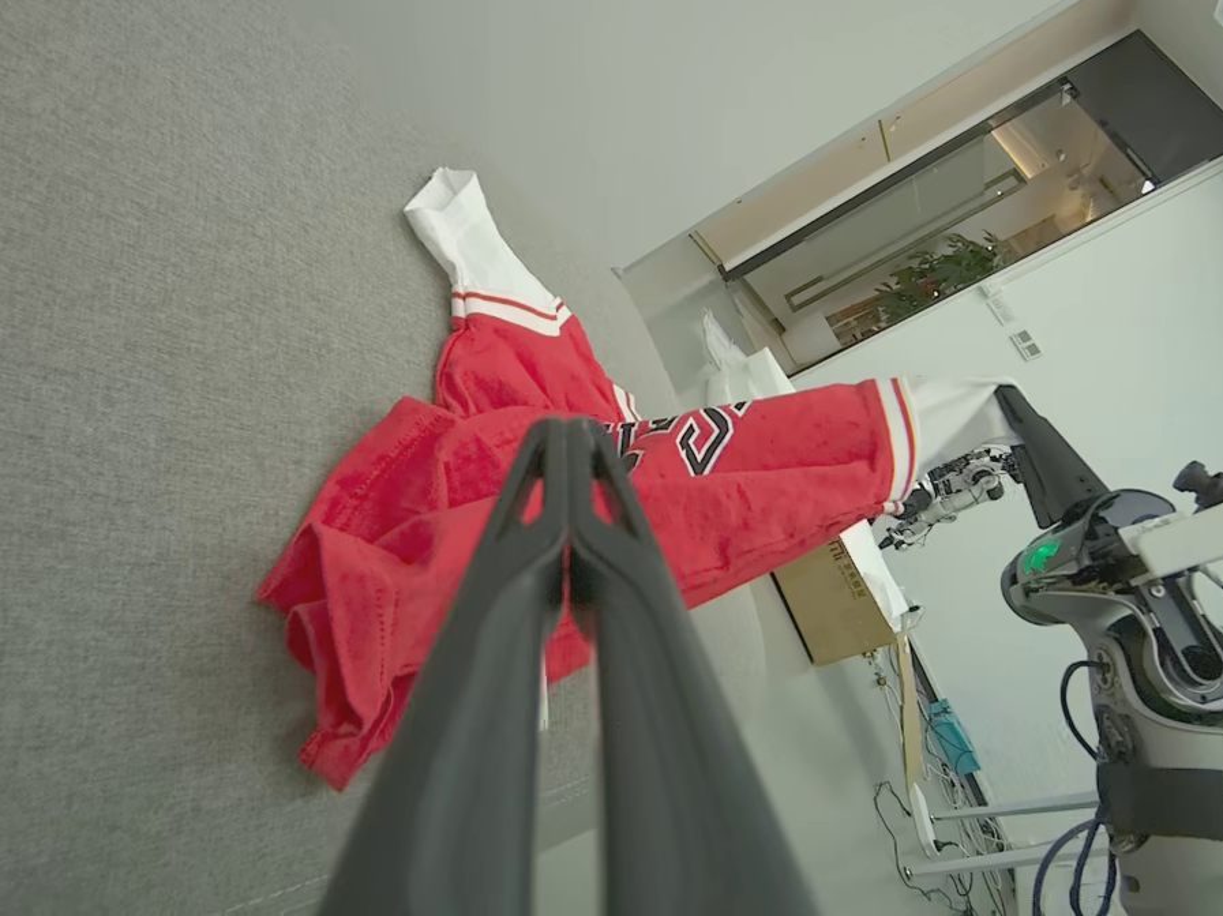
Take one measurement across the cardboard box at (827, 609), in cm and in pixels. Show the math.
True span: about 25.9 cm
Opposite edges: (796, 625), (872, 587)
Apparent span = sqrt((872 - 796)^2 + (625 - 587)^2) = 85 px
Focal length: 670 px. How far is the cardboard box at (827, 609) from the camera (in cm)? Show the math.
Depth = focal length * true span / apparent span = 670 * 25.9 / 85 = 204.2 cm
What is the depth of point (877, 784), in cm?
208.4
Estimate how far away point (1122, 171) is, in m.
3.406
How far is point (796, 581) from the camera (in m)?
2.112
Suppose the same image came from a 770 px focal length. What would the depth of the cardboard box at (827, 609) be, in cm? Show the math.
Depth = focal length * true span / apparent span = 770 * 25.9 / 85 = 234.6 cm
